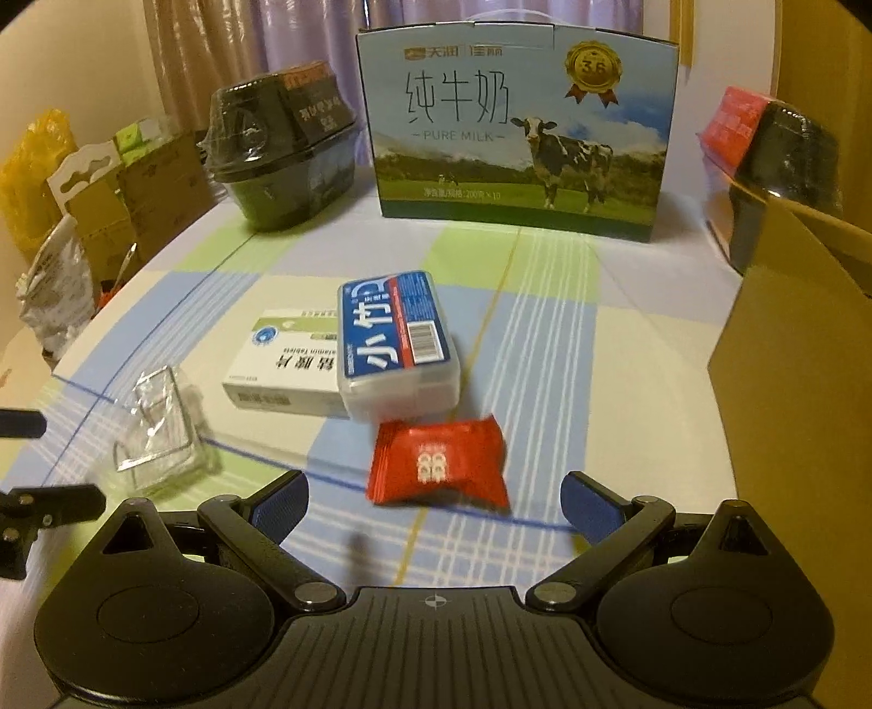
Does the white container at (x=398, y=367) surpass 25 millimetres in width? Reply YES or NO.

YES.

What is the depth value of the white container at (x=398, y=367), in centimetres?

17.9

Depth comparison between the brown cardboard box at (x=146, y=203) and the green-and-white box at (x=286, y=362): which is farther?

brown cardboard box

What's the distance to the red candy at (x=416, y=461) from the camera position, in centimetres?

18.7

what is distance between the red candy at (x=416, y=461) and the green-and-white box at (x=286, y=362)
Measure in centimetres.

10.3

